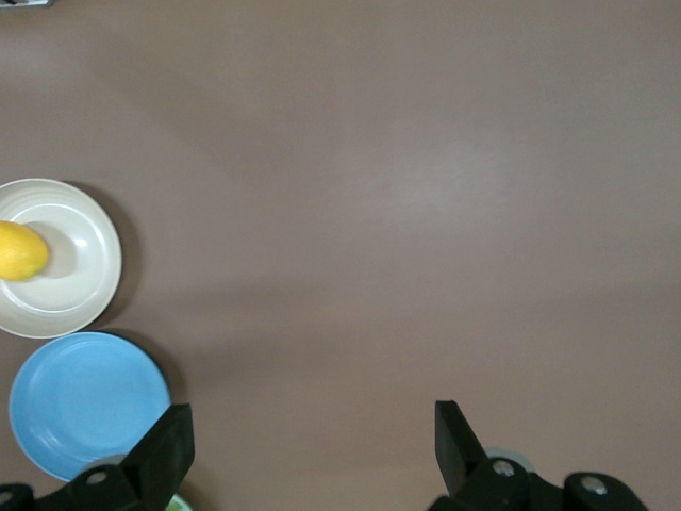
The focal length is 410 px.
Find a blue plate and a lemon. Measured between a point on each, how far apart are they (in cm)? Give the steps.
Blue plate: at (88, 394), depth ≈ 53.0 cm
Lemon: at (25, 254), depth ≈ 48.1 cm
Difference in the image plane ≈ 18.6 cm
Depth difference = 53.0 − 48.1 = 4.9 cm
Distance = √(difference in the image plane² + depth difference²) = √(18.6² + 4.9²) = 19.2 cm
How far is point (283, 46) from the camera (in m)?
0.51
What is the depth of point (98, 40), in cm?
51.0
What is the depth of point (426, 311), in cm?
53.8
